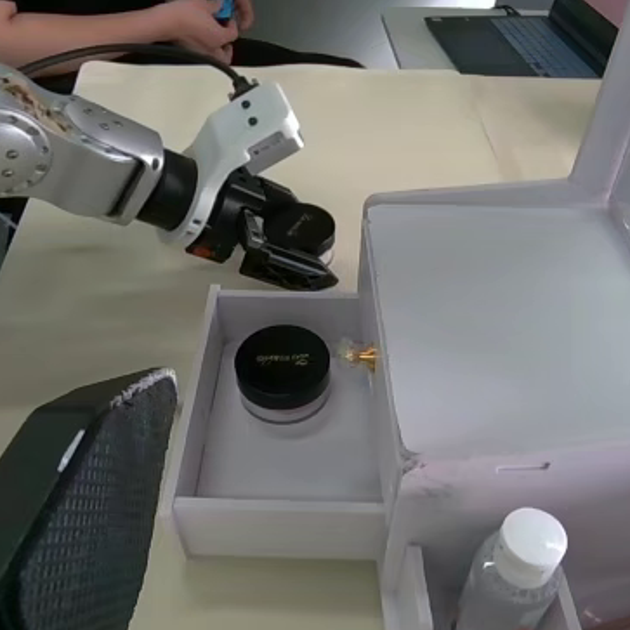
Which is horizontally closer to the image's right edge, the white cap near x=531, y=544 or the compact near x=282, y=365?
the white cap

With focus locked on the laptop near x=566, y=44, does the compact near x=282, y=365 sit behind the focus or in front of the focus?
in front of the focus

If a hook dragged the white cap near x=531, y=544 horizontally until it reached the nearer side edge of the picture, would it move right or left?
right

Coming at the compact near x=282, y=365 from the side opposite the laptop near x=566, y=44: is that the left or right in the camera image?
left

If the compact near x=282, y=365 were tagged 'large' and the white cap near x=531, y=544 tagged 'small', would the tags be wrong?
no

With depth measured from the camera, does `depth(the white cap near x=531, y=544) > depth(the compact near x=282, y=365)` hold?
no

